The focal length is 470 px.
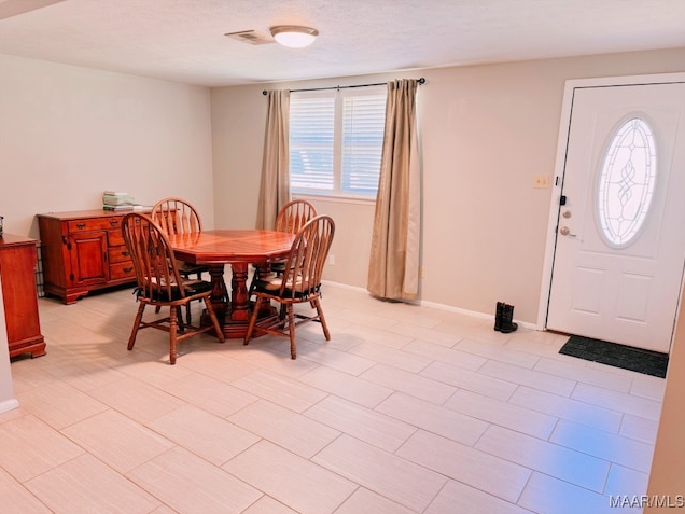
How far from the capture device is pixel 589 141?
12.0 feet

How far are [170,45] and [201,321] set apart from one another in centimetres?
217

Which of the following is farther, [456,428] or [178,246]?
[178,246]

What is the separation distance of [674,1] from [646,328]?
2.31 m

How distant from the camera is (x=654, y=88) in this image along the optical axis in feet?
11.1

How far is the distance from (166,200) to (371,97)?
2.23 meters

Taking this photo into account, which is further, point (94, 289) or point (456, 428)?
point (94, 289)

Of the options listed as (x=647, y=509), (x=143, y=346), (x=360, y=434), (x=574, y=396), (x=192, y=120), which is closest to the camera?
(x=647, y=509)

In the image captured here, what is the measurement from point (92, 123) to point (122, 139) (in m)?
0.35

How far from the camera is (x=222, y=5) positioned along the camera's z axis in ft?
8.56

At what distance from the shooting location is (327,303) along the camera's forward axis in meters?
4.71

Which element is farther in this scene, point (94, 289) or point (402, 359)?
point (94, 289)

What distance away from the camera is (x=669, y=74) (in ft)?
10.8

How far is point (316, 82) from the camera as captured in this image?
5092 millimetres

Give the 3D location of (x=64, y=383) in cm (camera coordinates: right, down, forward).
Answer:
(-172, 78, 291)

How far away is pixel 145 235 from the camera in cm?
317

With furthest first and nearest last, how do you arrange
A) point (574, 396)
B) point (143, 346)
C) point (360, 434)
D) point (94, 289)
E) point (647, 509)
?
point (94, 289) > point (143, 346) > point (574, 396) > point (360, 434) > point (647, 509)

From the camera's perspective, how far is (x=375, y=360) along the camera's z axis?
3370mm

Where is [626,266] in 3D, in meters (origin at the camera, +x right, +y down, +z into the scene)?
(2.19, 0.07, 3.63)

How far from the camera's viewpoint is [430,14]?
8.73 feet

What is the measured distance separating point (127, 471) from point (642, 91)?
4030mm

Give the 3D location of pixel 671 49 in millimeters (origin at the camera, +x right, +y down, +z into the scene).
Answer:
(2292, -1448, 3283)

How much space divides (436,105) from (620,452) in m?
3.13
